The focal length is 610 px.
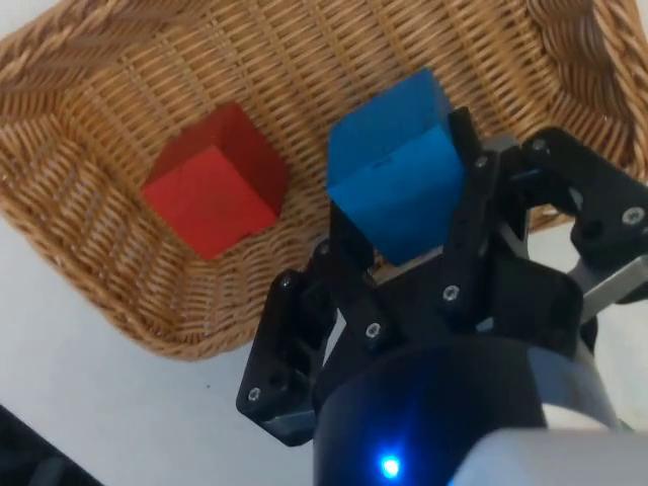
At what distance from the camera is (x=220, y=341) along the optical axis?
1.158 feet

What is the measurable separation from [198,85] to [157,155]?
4.9cm

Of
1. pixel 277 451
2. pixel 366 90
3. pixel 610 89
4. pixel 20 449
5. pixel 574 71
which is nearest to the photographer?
pixel 610 89

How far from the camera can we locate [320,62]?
0.996 feet

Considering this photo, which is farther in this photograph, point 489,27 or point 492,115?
point 492,115

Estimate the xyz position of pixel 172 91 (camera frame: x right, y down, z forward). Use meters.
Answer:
(-0.079, -0.084, 0.320)

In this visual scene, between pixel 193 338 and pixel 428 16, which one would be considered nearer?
pixel 428 16

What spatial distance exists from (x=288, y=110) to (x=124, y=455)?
1.234 feet

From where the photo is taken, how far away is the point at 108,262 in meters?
0.346

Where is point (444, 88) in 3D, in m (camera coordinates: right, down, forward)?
(0.059, -0.082, 0.305)

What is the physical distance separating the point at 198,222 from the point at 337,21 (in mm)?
116

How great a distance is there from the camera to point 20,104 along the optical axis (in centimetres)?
30.8

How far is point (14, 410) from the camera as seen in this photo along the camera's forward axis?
1.712 feet

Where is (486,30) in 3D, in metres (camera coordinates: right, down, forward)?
(0.075, -0.104, 0.289)

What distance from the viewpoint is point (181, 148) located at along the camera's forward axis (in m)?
0.310

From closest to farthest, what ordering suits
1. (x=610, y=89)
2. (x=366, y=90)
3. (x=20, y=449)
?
(x=610, y=89), (x=366, y=90), (x=20, y=449)

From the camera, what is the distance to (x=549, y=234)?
36.9 cm

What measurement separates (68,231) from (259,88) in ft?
0.417

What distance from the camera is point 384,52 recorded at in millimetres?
298

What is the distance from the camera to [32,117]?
32.1 centimetres

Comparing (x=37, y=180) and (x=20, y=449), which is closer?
(x=37, y=180)

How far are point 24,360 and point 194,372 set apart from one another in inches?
5.24
